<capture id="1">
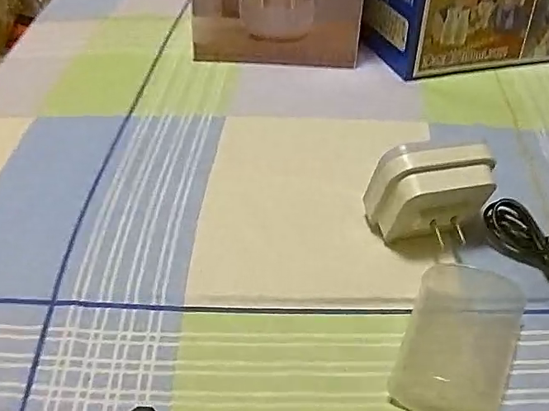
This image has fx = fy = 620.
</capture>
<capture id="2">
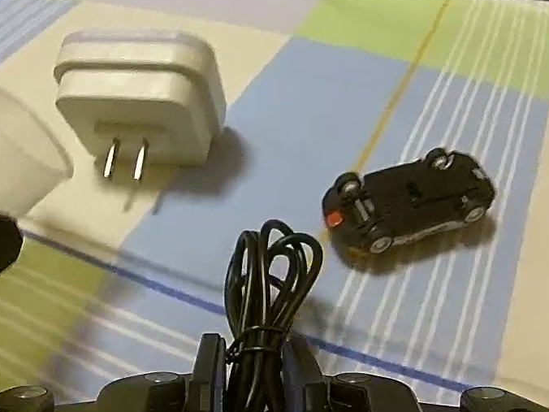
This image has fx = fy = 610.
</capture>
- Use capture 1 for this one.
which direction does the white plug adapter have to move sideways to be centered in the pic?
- left
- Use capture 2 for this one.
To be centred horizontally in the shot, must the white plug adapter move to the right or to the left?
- right
